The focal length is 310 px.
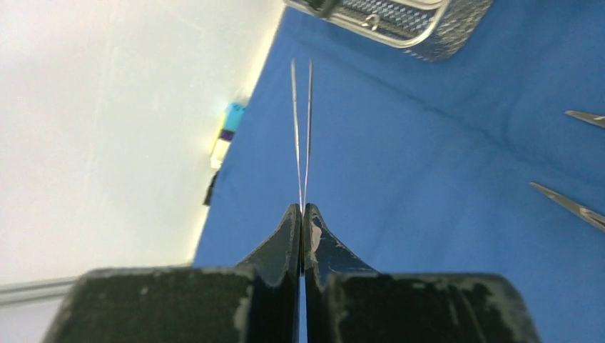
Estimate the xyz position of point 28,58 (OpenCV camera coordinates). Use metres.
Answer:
(-0.374, -0.153, 0.409)

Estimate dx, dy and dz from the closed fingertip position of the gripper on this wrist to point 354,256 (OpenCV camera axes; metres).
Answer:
(0.015, 0.005, -0.064)

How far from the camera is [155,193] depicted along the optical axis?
2.041 feet

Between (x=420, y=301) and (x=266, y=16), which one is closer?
(x=420, y=301)

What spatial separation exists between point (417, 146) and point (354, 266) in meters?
0.27

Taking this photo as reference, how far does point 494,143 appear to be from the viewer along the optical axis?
261 mm

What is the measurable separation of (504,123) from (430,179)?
7.9 centimetres

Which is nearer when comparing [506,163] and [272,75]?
[506,163]

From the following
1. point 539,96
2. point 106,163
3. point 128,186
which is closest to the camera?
point 539,96

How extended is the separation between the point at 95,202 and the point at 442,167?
1.935 feet

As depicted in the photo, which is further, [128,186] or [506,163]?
[128,186]

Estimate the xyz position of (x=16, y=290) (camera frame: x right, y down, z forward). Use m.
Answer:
(-0.532, 0.215, 0.561)

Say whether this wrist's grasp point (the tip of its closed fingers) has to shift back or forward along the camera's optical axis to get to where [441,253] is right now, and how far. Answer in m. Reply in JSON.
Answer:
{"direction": "forward", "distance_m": 0.138}

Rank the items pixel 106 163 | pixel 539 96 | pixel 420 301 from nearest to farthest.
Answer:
pixel 420 301 < pixel 539 96 < pixel 106 163

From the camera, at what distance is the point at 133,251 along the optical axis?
667 millimetres

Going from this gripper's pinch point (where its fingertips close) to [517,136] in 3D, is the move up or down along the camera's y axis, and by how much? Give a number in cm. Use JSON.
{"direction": "up", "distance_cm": 4.8}

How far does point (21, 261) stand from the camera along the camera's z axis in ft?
1.80

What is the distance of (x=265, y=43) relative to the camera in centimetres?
57.0

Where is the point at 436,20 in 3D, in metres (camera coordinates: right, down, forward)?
(0.100, -0.118, 0.237)

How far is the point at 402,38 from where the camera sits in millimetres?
261

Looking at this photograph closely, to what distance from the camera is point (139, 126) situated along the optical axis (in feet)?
1.75

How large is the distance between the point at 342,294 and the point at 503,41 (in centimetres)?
30.8

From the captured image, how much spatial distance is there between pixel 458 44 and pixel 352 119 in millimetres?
142

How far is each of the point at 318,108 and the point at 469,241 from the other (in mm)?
256

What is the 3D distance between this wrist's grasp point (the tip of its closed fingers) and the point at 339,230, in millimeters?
247

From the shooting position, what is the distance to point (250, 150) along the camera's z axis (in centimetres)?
56.0

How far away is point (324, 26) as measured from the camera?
1.434 feet
